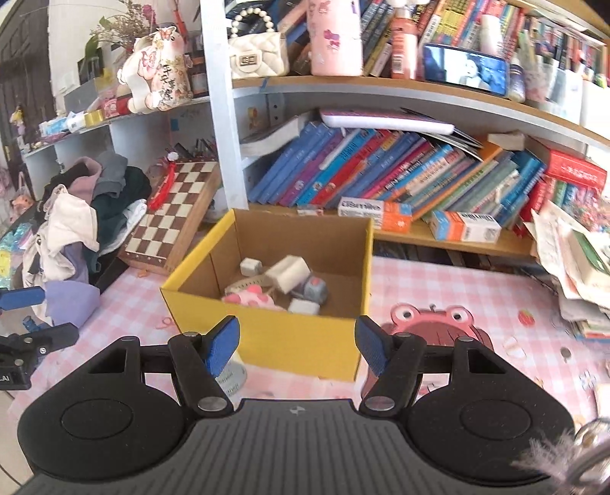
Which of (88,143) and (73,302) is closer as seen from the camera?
(73,302)

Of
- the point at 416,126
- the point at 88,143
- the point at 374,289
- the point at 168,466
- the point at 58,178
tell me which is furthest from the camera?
the point at 88,143

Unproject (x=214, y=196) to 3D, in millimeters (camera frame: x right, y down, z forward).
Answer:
(-193, -137, 650)

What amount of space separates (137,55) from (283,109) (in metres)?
0.419

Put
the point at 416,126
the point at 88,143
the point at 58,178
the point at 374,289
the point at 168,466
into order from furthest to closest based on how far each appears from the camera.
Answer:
the point at 88,143 → the point at 58,178 → the point at 374,289 → the point at 416,126 → the point at 168,466

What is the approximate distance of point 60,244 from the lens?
1.300 ft

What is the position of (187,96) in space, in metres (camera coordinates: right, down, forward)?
(-0.235, -0.341, 0.515)

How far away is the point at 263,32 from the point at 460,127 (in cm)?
49.3

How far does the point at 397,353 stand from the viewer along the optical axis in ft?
0.264

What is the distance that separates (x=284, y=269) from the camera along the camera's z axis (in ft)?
1.347

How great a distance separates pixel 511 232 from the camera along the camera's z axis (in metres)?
0.514

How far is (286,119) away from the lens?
2.365ft

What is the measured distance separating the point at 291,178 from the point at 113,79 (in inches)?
33.50

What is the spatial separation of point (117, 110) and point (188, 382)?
2.583 feet

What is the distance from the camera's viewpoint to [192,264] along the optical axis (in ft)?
1.224

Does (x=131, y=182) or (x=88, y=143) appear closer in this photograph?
(x=131, y=182)

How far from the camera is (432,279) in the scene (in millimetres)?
473

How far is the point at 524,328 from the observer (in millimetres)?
349

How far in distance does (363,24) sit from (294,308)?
20.01 inches

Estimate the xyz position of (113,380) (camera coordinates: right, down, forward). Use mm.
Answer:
(-47, 32, 57)

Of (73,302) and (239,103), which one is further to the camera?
(239,103)

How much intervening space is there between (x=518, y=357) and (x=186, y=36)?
0.869m

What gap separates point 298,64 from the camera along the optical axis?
44.8 centimetres
